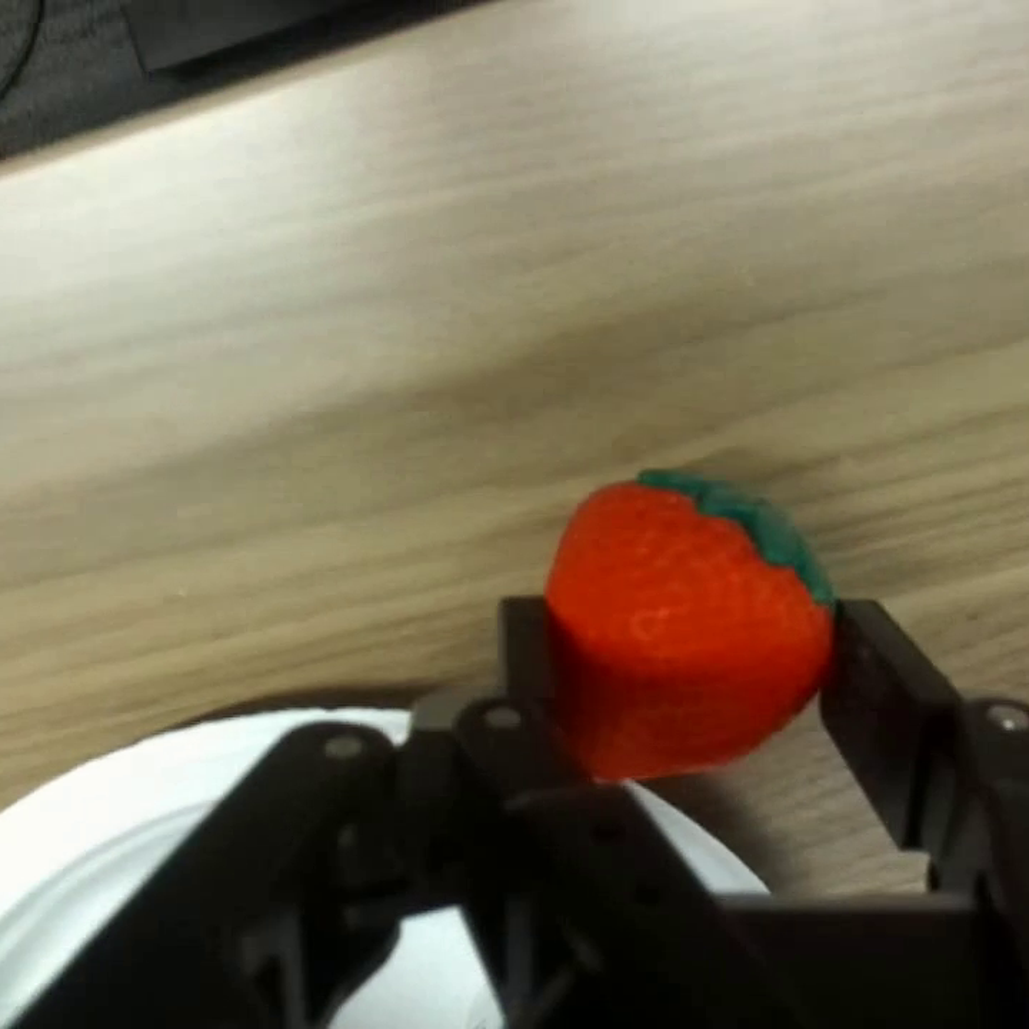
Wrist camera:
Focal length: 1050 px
Input: Is the red strawberry more than 3.3 inches wide, edge to edge? Answer yes or no.
Output: no
Input: Identify whichever of the red strawberry and the white plate lies farther from the camera.
Output: the white plate
